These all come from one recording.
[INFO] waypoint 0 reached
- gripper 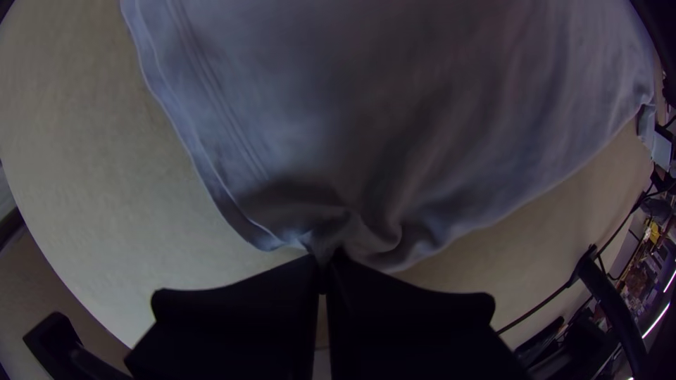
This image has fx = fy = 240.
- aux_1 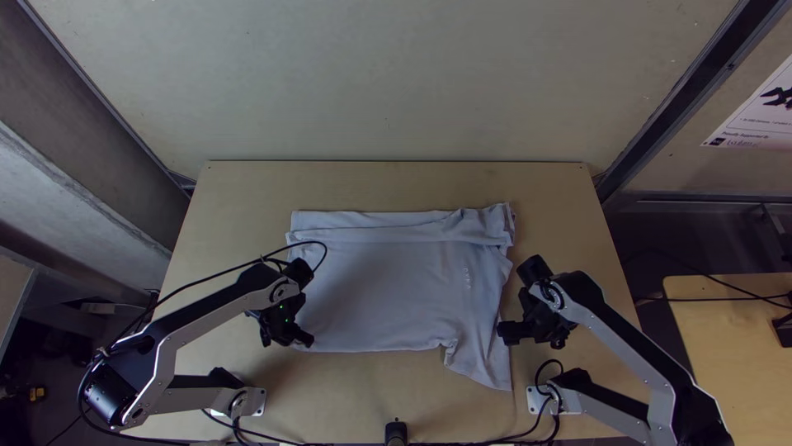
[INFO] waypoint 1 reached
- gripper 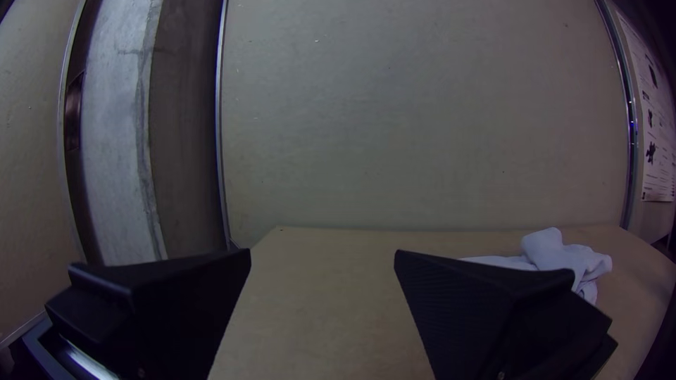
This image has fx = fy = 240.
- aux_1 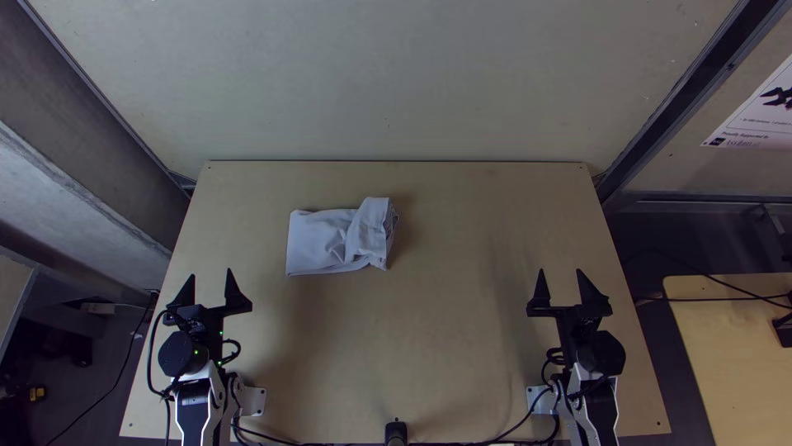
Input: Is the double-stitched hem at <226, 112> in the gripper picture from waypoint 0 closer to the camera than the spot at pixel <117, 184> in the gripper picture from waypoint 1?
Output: Yes.
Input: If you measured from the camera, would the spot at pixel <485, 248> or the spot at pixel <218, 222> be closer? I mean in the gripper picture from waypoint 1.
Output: spot at pixel <485, 248>
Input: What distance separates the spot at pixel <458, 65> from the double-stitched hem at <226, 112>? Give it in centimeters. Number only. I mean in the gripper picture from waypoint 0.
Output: 9
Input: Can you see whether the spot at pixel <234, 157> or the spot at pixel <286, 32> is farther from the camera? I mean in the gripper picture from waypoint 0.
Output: spot at pixel <234, 157>
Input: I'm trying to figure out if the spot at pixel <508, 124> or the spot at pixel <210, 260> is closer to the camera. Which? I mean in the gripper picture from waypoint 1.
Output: spot at pixel <210, 260>
